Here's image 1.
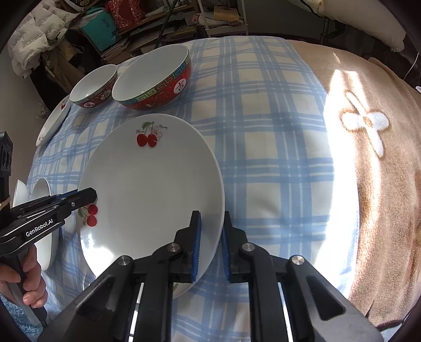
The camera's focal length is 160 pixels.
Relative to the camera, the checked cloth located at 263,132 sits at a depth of 14.4 centimeters.
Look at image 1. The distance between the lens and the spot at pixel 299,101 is 14.4 centimeters.
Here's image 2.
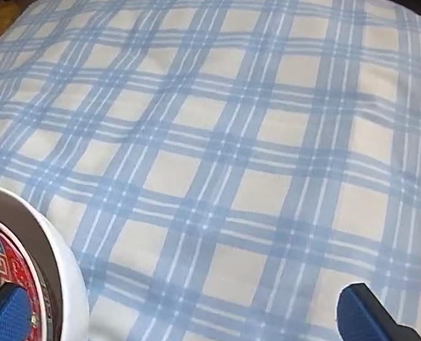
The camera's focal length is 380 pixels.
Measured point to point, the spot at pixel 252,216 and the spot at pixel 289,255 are 3.1 centimeters apart.
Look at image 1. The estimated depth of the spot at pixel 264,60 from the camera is 18.1 centimeters.
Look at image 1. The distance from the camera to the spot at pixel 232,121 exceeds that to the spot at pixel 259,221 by 3.6 centimeters.
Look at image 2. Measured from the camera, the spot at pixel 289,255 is 19.2 centimeters away.
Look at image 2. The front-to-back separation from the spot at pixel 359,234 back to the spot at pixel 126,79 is 10.6 centimeters.
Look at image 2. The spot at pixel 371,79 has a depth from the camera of 24.4 centimeters.
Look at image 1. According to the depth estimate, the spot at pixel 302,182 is 12.2 centimeters from the camera.
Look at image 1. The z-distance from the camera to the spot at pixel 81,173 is 19.2 centimeters.
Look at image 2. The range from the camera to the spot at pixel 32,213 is 16.6 centimeters.
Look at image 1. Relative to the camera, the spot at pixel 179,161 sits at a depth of 14.9 centimeters.
